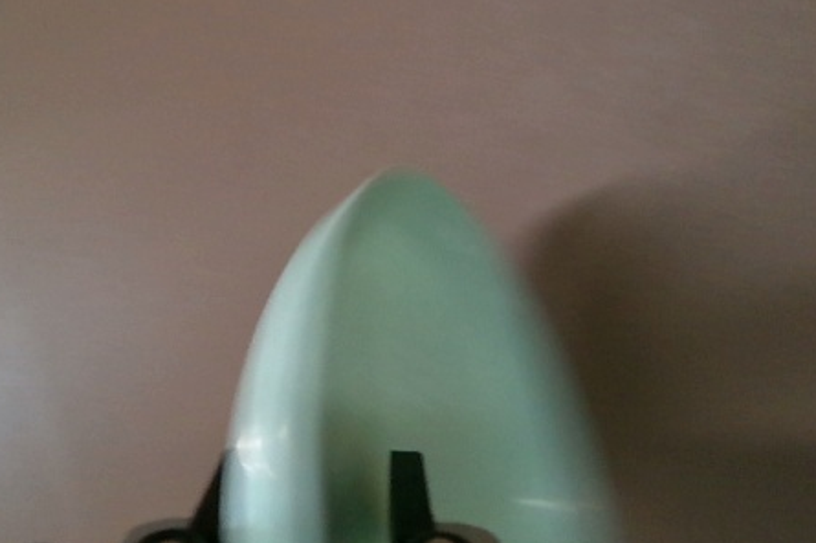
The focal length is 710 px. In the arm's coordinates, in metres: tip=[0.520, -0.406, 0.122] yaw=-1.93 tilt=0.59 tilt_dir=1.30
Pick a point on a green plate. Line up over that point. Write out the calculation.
Green plate: pixel (404, 384)
Where the gripper would land: (404, 432)
Gap right in the picture ≈ -0.001 m
Gap up in the picture ≈ 0.012 m
Picture right, in the arm's axes = (cos(yaw), sin(yaw)) = (cos(-1.93), sin(-1.93)) = (-0.352, -0.936)
Picture up, in the arm's axes = (-sin(yaw), cos(yaw)) = (0.936, -0.352)
Move = gap right · picture right + gap up · picture up = -0.001 · (-0.352, -0.936) + 0.012 · (0.936, -0.352) = (0.012, -0.003) m
New position = tip + move = (0.520, -0.406) + (0.012, -0.003) = (0.532, -0.409) m
Length of the move = √(0.012² + (-0.003)²) = 0.012 m
Lined up to begin with (within 0.02 m)? 0.012 < 0.02, so yes
